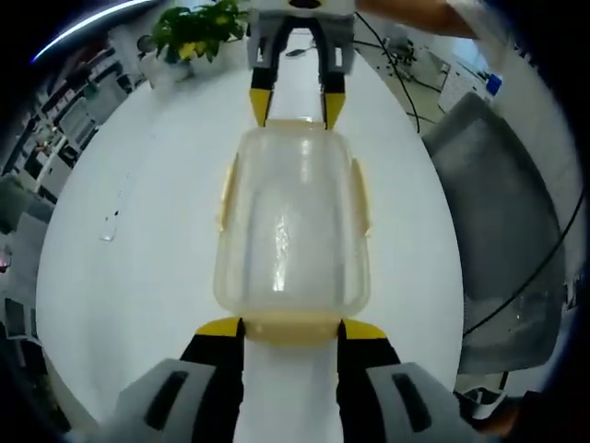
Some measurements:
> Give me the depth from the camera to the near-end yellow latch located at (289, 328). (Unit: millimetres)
107
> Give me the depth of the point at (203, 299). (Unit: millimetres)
200
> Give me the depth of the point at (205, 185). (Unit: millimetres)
264
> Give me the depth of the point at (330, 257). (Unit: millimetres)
172
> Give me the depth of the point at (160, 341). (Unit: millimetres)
175
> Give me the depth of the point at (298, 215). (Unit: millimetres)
186
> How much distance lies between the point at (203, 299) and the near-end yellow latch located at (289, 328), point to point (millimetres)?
140
